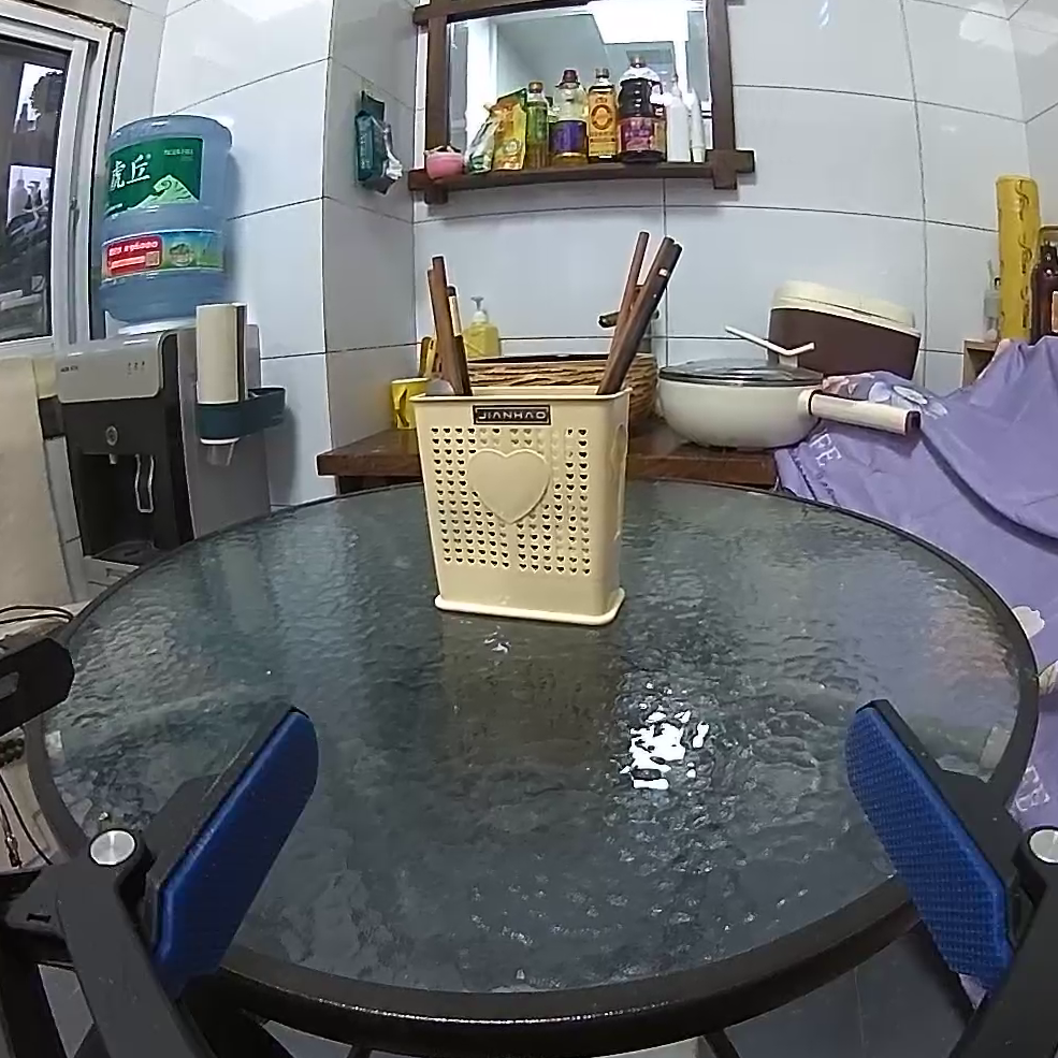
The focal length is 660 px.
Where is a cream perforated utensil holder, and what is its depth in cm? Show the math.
Pixel: (523, 468)
Opposite edges: (425, 500), (622, 507)
Apparent size = √((622 - 425)² + (507 - 500)²) = 197 px
Actual size ≈ 13.6 cm
Depth = focal length × actual size / apparent size = 660 × 13.6 / 197 = 45.6 cm
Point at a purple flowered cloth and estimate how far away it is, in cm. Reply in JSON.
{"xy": [1054, 478], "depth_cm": 74.3}
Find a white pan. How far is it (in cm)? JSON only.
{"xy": [755, 405], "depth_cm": 97.8}
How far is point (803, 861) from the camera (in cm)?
22.7
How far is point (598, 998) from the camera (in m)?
0.168
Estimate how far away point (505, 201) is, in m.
1.388
